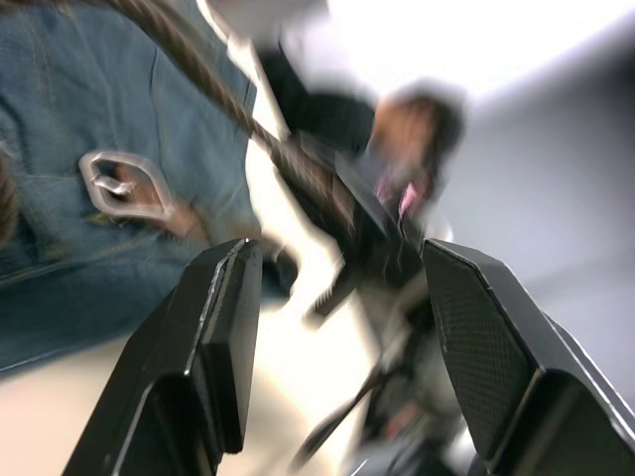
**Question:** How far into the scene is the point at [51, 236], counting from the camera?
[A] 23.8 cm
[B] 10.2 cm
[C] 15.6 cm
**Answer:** C

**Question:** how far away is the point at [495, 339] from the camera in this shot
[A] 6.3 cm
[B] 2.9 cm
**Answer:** A

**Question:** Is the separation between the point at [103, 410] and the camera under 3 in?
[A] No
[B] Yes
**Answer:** B

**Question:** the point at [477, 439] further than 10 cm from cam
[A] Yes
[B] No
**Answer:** B

